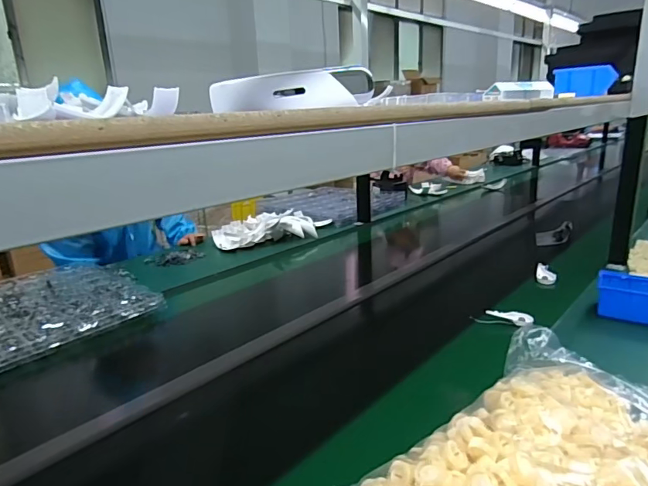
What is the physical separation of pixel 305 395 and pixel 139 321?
74.2 cm

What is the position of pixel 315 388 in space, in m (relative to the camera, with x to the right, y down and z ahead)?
(-0.029, 0.521, 1.621)

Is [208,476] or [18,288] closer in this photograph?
[18,288]

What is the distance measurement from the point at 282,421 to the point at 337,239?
72.1cm

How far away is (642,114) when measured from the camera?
113.1 cm

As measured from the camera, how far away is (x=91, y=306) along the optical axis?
1.12m

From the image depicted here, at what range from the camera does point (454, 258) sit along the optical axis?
7.632ft

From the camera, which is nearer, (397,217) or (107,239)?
(107,239)

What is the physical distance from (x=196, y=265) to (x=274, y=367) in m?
0.45

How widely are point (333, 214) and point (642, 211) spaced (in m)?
1.24

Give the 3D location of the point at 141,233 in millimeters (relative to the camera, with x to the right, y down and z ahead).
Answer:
(-681, -36, 1678)

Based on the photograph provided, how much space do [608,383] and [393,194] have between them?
159.2 centimetres

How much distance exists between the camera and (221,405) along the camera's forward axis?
1488 millimetres

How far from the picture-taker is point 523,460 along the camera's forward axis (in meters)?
0.47

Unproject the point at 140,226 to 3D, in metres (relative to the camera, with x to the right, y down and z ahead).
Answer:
(-0.677, -0.061, 1.661)

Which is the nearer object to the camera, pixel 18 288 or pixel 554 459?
pixel 554 459

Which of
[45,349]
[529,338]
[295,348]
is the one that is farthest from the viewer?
[295,348]

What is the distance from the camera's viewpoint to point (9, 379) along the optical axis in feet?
3.10

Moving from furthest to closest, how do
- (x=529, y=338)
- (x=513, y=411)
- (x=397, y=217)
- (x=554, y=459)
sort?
(x=397, y=217) > (x=529, y=338) > (x=513, y=411) > (x=554, y=459)

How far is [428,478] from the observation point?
0.46 m

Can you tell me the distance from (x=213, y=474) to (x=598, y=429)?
1.24m

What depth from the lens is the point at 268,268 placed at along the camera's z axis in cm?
161.0

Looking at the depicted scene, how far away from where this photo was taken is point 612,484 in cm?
45.6
